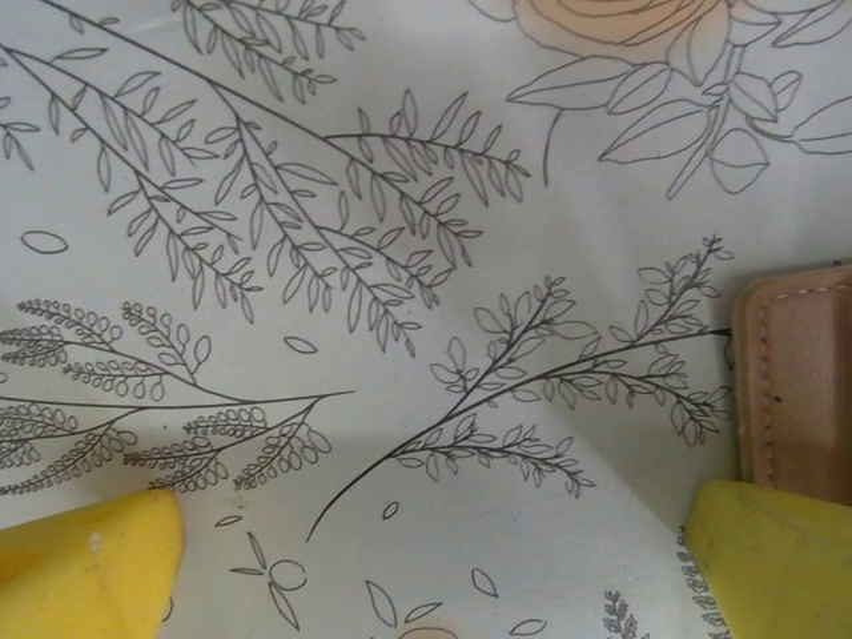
<question>offset fingertips→the holder at (799,386), gripper frame, all three axes</question>
<answer>Expressed in the hand's own frame, the displacement to the holder at (799,386) is 6.1 cm right, 2.4 cm up and 0.4 cm forward.</answer>
